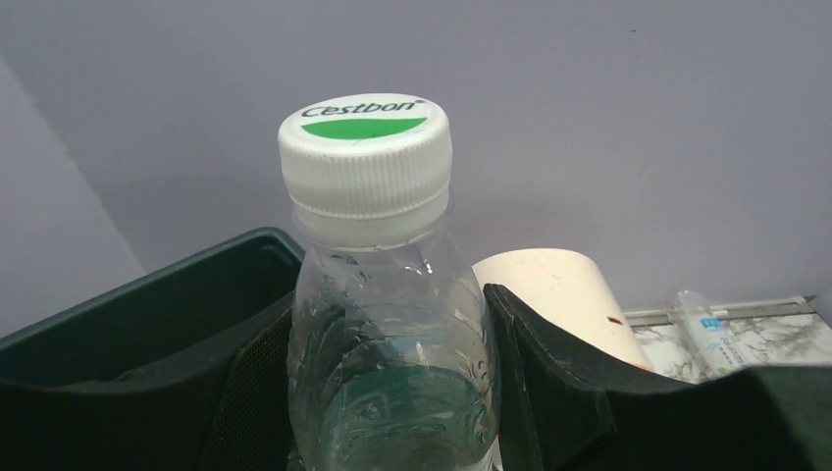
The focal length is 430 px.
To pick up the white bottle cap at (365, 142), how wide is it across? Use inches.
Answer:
1.4 in
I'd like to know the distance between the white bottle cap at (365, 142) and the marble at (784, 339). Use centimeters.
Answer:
97.6 cm
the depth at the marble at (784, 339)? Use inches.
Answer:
30.0 in
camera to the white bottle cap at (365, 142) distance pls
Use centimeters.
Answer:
8.1 cm
